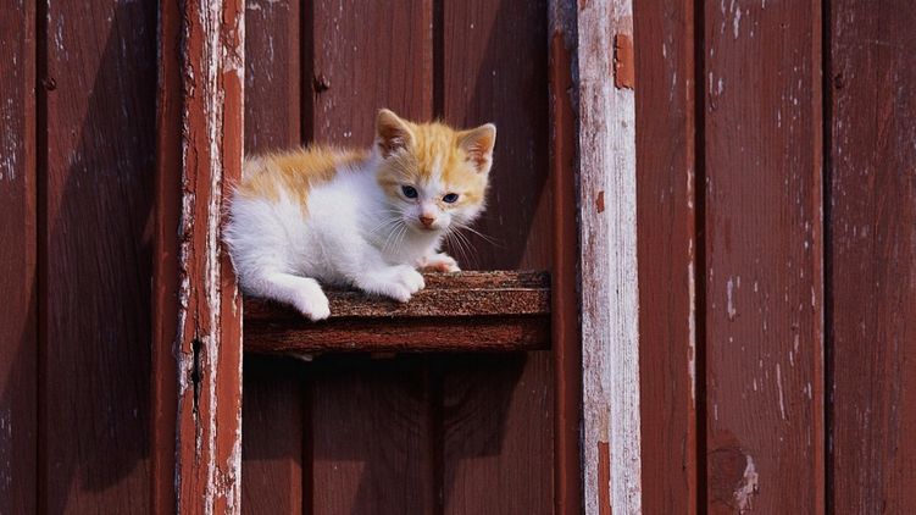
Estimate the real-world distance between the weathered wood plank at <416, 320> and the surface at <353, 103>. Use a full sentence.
The vector from the weathered wood plank at <416, 320> to the surface at <353, 103> has a length of 224 millimeters.
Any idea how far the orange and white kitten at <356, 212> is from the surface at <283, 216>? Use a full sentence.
The 3D distance between the orange and white kitten at <356, 212> and the surface at <283, 216> comes to 68 millimeters.
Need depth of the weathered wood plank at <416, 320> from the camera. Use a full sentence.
Seen from the camera, the weathered wood plank at <416, 320> lies at a depth of 1013 millimeters.
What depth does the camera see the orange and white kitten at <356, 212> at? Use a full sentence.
The distance between the lens and the orange and white kitten at <356, 212> is 1095 millimeters.
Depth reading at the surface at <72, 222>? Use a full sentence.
Looking through the camera, the surface at <72, 222> is about 1096 millimeters away.
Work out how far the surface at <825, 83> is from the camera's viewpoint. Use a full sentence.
From the viewpoint of this photo, the surface at <825, 83> is 1154 millimeters away.
